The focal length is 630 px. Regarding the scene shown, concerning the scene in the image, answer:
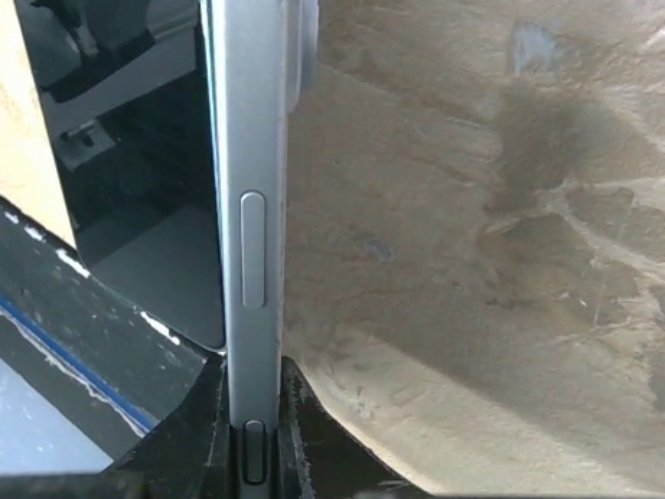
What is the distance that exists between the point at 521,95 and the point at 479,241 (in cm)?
2.9

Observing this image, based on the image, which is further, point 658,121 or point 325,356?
point 325,356

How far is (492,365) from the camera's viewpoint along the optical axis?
0.138 metres

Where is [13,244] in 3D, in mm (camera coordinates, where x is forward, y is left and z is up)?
(245, 131, 2)

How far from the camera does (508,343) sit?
0.134 meters

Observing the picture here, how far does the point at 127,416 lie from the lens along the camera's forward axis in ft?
0.817

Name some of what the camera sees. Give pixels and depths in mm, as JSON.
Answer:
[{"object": "slim silver-edged phone", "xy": [244, 113], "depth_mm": 74}]

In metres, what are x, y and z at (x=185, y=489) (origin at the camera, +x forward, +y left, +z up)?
(0.071, 0.017, -0.028)

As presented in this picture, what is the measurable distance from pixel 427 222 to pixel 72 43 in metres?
0.099

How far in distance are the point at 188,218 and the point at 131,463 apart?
9.0 centimetres

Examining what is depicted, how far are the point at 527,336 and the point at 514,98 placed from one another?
48 mm

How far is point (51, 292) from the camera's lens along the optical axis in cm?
24.5

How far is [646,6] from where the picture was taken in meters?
0.094

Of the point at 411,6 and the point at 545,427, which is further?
the point at 545,427

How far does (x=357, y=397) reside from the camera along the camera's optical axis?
170 mm

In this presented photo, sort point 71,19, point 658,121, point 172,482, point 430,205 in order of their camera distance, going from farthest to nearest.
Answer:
point 71,19 → point 430,205 → point 658,121 → point 172,482

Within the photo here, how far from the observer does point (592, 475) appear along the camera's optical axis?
13.7 cm

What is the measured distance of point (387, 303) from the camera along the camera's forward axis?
0.485ft
